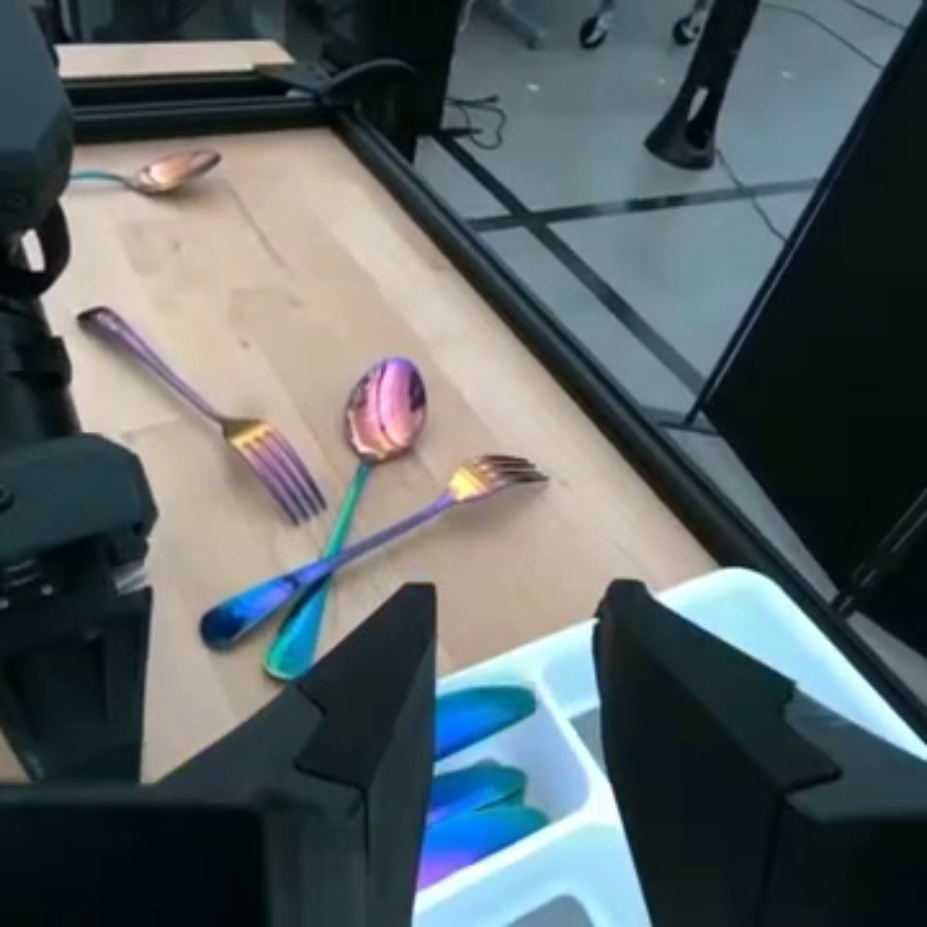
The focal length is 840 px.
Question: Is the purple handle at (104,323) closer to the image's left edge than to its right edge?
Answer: Yes.

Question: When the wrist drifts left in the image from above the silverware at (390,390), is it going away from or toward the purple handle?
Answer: Toward.

